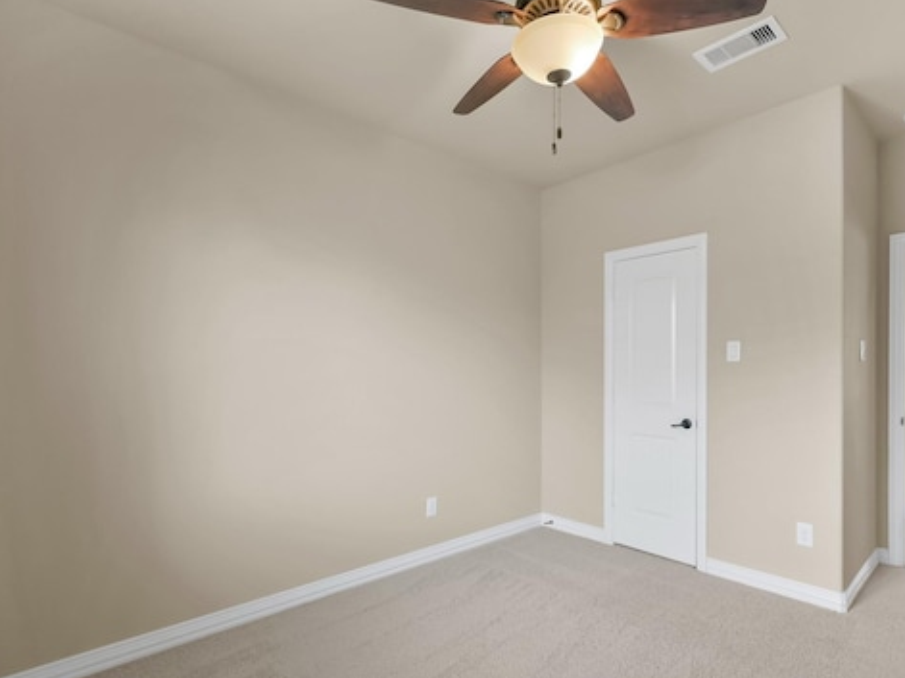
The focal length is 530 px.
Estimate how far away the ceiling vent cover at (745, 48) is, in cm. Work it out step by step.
Edges: (700, 64), (781, 26)
Physical size ~ 39.4 cm
Size in pixels = sqrt((781 - 700)**2 + (64 - 26)**2) = 89 px
Depth = focal length * physical size / size in pixels = 530 * 39.4 / 89 = 234.6 cm
